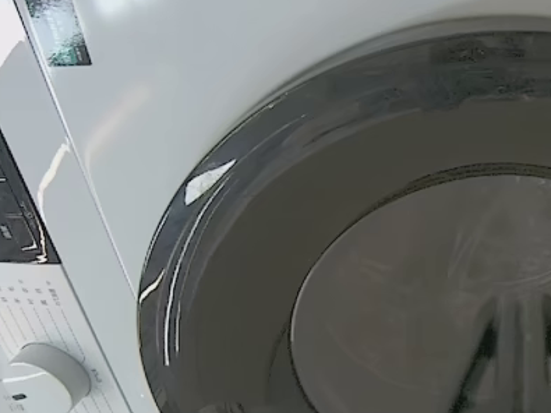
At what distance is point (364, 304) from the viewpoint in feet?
1.615

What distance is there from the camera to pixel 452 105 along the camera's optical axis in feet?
1.156

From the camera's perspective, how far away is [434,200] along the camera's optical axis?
0.444 metres

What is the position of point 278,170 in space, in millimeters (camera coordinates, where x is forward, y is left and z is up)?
(395, -2, 19)

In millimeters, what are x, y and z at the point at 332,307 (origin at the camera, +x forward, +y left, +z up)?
(489, -39, -71)

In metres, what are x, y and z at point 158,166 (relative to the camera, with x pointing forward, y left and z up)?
(0.454, 0.066, 0.023)

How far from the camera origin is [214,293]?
0.455m

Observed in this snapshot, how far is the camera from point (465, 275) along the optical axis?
0.479m

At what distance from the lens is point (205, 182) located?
16.02 inches

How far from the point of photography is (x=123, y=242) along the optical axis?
49.2cm

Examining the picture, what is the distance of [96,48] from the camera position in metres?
0.424

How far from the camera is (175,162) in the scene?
17.73 inches
